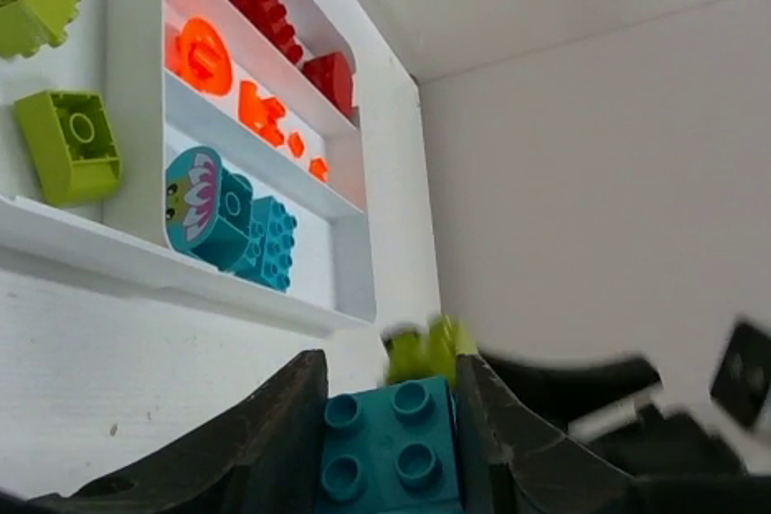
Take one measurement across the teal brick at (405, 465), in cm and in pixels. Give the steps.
Actual size ≈ 2.8 cm
Endpoints: (319, 476), (457, 460)
Size in the image = sqrt((457 - 319)^2 + (476 - 460)^2) = 139 px
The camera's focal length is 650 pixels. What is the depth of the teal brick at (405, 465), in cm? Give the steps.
Distance from the camera = focal length * actual size / size in the image = 650 * 2.8 / 139 = 13.1 cm
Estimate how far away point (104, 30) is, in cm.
33.7
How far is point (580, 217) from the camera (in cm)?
87.2
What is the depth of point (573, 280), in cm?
85.8
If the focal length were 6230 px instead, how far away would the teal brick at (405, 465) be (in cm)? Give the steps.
Distance from the camera = focal length * actual size / size in the image = 6230 * 2.8 / 139 = 125.5 cm
